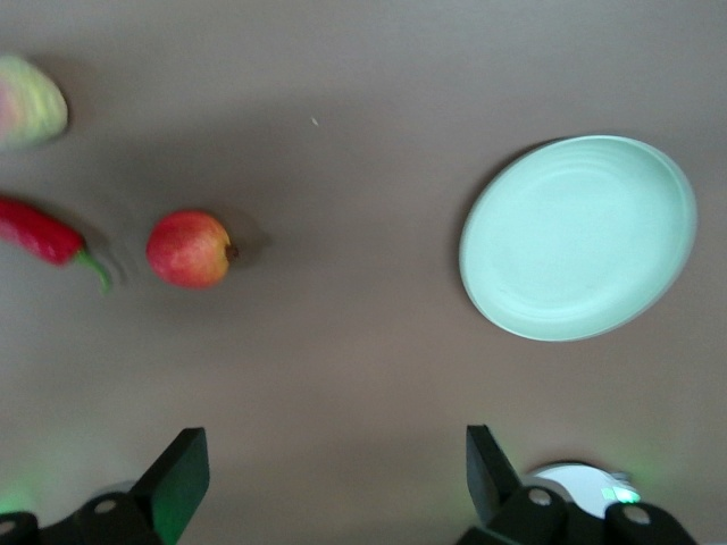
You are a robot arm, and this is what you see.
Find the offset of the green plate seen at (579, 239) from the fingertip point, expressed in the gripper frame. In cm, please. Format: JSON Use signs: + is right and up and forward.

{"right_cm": 23.7, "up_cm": 6.2, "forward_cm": 30.0}

